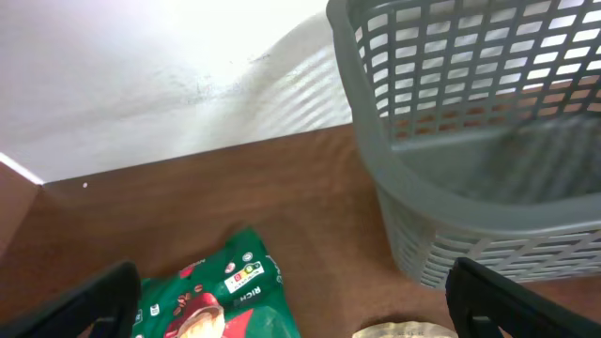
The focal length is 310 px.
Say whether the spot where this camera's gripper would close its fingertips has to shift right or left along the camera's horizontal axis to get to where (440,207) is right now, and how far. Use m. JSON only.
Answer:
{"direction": "right", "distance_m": 0.069}

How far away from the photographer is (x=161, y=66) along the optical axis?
458 millimetres

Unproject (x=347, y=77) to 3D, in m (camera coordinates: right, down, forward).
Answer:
(0.034, -0.067, 0.221)

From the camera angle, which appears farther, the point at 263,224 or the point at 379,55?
the point at 263,224

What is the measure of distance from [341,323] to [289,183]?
0.233 metres

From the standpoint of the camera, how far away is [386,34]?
345mm

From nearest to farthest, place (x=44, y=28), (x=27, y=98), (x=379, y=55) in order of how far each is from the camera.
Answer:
(x=379, y=55) → (x=44, y=28) → (x=27, y=98)

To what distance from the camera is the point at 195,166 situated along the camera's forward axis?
0.586 m

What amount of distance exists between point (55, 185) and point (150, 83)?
1.163ft

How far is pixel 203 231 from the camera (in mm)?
496

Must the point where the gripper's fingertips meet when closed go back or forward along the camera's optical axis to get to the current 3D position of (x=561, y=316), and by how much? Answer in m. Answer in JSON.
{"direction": "back", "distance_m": 0.035}

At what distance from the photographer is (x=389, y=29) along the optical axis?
1.124 ft

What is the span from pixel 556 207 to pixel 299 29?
38.7cm

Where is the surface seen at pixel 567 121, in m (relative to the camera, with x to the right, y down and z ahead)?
(0.393, -0.071, 0.445)

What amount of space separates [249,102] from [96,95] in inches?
9.59

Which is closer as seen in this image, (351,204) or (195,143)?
(351,204)

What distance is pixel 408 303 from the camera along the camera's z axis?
0.377m

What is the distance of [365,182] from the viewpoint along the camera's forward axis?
497mm

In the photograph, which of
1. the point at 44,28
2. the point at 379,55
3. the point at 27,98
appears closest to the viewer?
the point at 379,55

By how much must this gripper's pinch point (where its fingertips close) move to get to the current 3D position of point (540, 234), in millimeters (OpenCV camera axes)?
(107, -5, 38)

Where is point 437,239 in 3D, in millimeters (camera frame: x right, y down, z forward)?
(95, 49, 213)

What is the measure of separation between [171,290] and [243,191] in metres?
0.199

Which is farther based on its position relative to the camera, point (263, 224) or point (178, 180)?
point (178, 180)

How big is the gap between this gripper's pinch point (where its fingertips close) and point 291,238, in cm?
37.1

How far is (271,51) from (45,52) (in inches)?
12.54

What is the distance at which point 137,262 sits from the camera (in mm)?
483

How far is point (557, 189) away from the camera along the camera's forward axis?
16.03 inches
